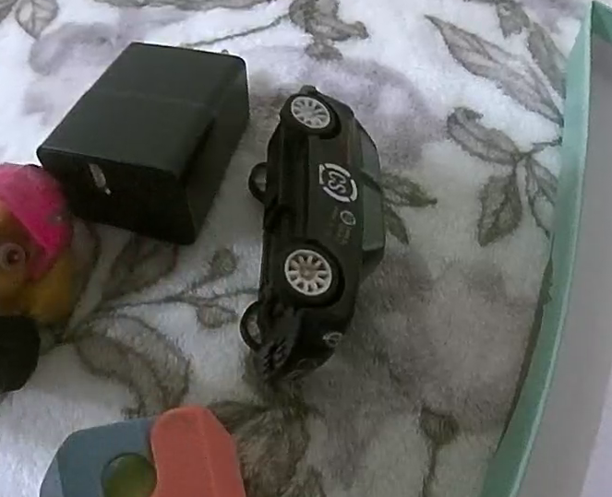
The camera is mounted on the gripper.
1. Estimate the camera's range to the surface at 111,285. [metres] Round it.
0.14
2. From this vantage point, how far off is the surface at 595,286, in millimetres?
149
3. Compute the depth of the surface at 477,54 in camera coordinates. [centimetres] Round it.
20
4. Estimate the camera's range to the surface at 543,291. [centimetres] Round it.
15
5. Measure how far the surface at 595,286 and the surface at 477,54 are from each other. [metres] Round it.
0.09
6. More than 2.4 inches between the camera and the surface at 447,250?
yes
